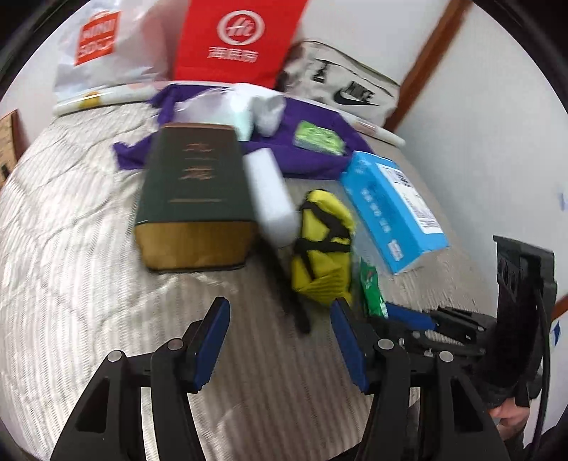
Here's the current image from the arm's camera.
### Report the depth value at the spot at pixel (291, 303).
approximately 0.172 metres

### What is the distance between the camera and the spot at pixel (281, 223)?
approximately 0.157 metres

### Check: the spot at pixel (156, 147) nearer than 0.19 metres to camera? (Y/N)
Y

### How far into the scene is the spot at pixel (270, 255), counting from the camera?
approximately 0.190 metres

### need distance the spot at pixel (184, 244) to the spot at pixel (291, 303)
approximately 0.095 metres

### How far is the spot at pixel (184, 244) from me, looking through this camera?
approximately 0.125 metres

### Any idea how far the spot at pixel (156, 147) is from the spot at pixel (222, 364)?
approximately 0.163 metres

